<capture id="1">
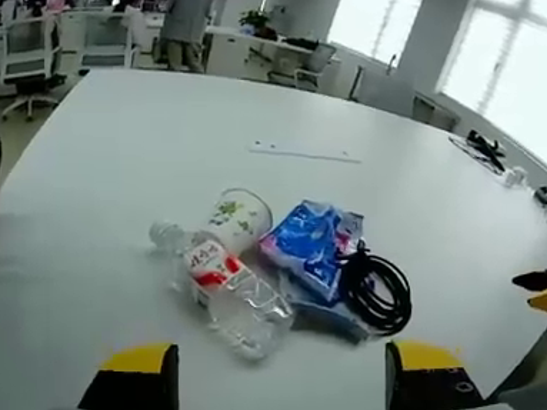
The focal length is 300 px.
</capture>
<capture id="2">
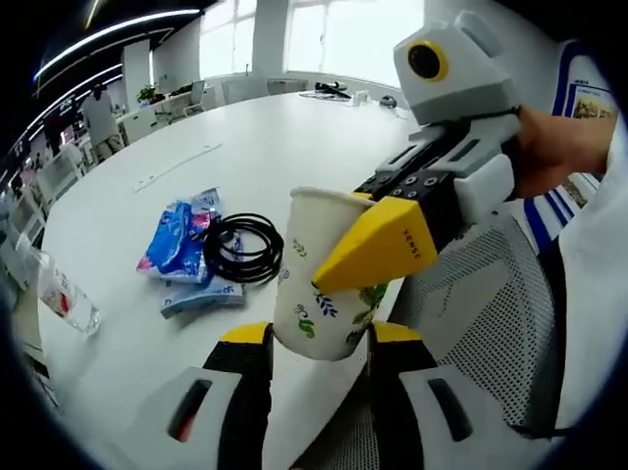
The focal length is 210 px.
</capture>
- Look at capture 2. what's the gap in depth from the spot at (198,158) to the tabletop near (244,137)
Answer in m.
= 0.11
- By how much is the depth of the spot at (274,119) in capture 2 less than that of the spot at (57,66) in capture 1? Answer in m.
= 1.27
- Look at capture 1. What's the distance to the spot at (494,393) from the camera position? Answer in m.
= 0.26
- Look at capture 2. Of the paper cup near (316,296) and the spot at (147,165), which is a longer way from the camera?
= spot at (147,165)
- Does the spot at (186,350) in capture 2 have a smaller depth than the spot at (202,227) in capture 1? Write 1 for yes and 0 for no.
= 1
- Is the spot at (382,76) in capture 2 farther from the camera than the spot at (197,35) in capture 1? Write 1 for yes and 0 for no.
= 0
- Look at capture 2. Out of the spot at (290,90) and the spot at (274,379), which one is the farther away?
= spot at (290,90)
